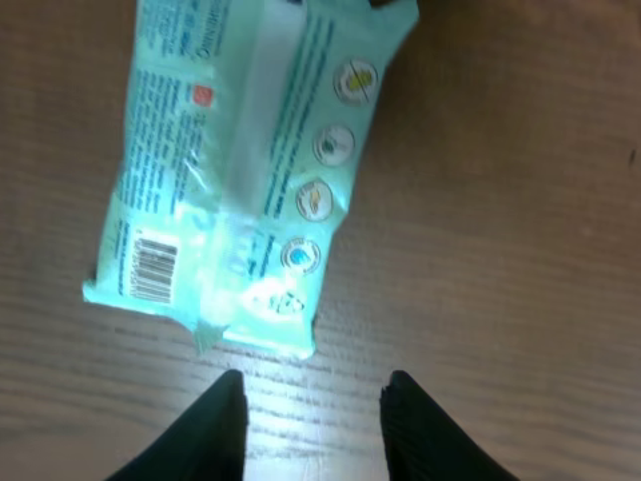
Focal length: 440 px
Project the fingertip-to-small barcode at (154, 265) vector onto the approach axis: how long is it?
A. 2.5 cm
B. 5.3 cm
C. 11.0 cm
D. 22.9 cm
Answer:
B.
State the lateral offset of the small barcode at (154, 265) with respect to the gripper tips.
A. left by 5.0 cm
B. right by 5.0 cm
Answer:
A.
